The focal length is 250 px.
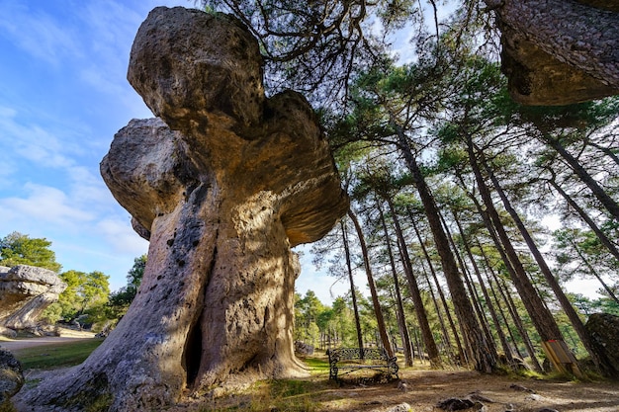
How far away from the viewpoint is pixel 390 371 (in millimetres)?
5684

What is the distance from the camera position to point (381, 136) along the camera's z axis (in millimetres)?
9750

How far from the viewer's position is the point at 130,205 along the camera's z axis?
26.2 ft

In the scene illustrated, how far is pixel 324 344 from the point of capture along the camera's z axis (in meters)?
42.5

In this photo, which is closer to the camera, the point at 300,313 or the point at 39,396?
the point at 39,396

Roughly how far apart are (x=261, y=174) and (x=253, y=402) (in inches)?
192

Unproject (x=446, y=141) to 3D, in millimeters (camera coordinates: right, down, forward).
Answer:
(5227, -2453, 9516)

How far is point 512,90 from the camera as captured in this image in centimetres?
557

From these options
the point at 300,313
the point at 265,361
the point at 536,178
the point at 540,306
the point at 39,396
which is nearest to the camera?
the point at 39,396

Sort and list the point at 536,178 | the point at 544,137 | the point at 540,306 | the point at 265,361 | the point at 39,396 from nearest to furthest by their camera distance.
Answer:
the point at 39,396, the point at 265,361, the point at 540,306, the point at 544,137, the point at 536,178

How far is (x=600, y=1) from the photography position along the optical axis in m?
3.70

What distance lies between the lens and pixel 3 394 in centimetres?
296

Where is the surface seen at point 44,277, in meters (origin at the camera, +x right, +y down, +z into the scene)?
(-16.19, 4.34, 15.20)

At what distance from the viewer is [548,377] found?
5.73m

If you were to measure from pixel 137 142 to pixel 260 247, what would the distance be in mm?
4863

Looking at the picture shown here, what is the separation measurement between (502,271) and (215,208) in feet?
76.5

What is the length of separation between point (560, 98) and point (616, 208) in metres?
7.17

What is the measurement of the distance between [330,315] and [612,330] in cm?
3052

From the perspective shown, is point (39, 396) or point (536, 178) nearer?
point (39, 396)

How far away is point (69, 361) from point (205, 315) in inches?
277

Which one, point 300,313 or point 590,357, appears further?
point 300,313

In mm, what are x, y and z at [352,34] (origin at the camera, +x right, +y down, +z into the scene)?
(1239, -4955, 7180)

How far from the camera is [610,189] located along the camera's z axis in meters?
11.7
